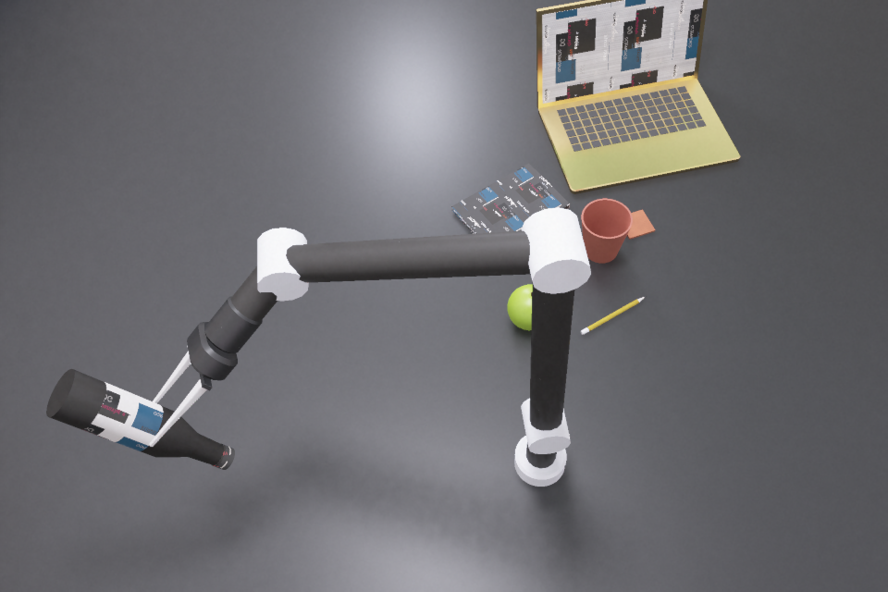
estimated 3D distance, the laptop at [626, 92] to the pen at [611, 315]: 0.5 m
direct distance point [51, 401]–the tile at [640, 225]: 1.0 m
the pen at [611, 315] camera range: 1.5 m
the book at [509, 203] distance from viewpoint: 1.6 m
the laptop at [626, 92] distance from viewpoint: 1.7 m
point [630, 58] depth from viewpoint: 1.7 m
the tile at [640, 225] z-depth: 1.6 m
